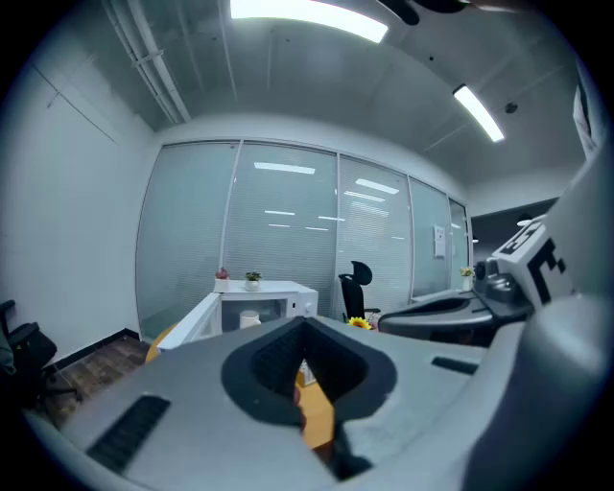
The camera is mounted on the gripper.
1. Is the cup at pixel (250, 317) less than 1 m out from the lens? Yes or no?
Yes
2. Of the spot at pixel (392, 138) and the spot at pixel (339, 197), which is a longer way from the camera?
The spot at pixel (392, 138)
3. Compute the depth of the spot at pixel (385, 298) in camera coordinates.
About 1.51 m
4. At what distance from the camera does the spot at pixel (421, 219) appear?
About 1.76 m
